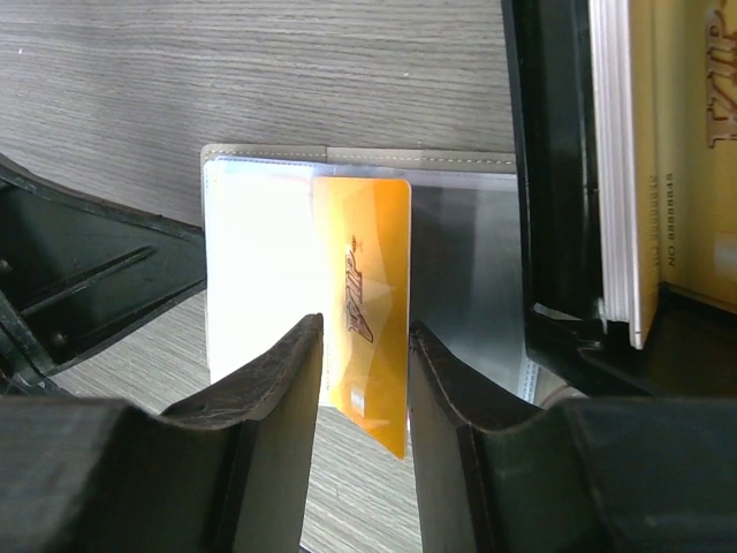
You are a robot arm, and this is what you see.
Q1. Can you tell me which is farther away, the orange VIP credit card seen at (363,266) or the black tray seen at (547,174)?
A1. The orange VIP credit card.

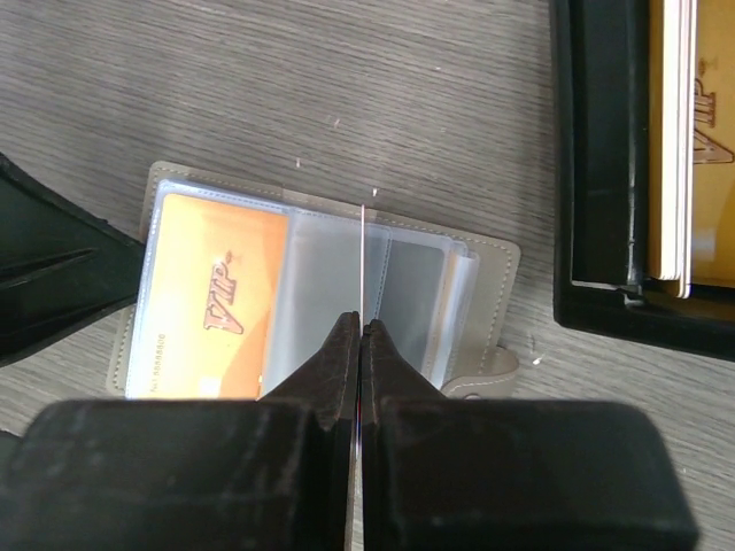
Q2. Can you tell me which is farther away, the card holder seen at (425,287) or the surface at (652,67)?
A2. The card holder seen at (425,287).

